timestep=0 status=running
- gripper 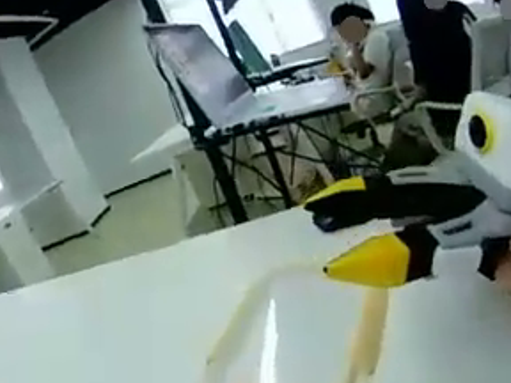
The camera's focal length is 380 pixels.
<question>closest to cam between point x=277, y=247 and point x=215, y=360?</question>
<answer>point x=215, y=360</answer>
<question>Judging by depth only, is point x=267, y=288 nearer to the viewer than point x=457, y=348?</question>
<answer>no</answer>
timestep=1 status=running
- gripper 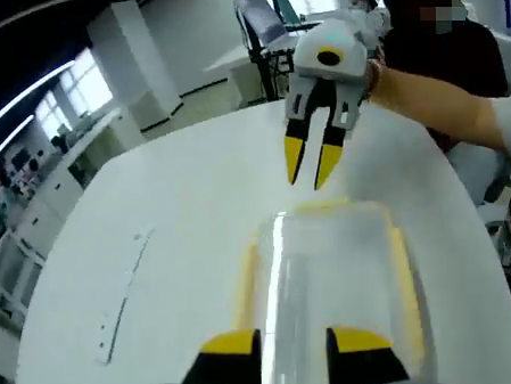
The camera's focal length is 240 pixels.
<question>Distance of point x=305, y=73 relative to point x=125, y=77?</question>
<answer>441.8 cm</answer>
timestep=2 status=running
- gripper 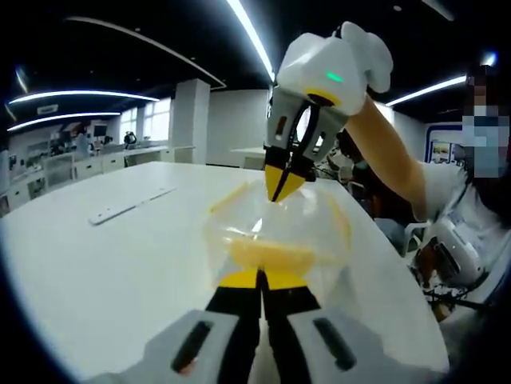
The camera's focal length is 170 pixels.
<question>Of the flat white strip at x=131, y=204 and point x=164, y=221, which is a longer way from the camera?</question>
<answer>the flat white strip at x=131, y=204</answer>
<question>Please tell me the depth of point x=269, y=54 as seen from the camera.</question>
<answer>259.2 cm</answer>
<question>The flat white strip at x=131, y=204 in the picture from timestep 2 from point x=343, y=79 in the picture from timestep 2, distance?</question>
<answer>45.9 cm</answer>
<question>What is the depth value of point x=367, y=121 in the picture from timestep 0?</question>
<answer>230.6 cm</answer>
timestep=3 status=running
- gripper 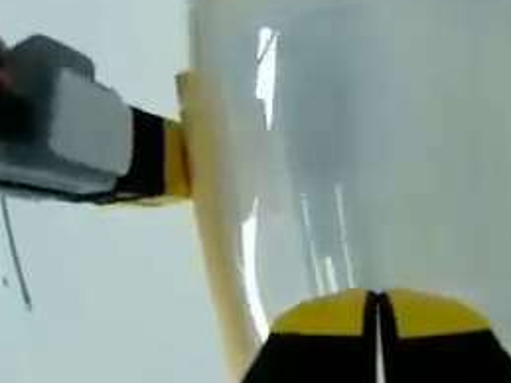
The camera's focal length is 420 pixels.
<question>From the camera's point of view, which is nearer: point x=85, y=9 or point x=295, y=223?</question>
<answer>point x=295, y=223</answer>
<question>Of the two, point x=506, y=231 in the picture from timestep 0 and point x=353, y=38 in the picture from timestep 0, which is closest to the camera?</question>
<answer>point x=506, y=231 in the picture from timestep 0</answer>
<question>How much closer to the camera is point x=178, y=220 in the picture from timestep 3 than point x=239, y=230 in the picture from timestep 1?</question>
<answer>11.3 cm</answer>
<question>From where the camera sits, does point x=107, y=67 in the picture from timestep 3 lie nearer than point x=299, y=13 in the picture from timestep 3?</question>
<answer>no</answer>
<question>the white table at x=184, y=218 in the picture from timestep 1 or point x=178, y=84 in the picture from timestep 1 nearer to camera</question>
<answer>the white table at x=184, y=218 in the picture from timestep 1</answer>
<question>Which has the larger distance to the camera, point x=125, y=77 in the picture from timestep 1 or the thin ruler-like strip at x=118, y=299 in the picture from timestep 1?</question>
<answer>point x=125, y=77 in the picture from timestep 1</answer>
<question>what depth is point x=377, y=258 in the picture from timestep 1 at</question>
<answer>24.6 cm</answer>
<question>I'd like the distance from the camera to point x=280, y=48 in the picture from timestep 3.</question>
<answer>20.2 cm</answer>
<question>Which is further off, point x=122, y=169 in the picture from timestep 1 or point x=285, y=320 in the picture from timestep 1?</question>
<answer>point x=122, y=169 in the picture from timestep 1</answer>
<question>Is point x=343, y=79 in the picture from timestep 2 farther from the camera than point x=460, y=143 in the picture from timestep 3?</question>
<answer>no</answer>
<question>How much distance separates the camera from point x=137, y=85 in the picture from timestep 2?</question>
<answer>306.1 cm</answer>
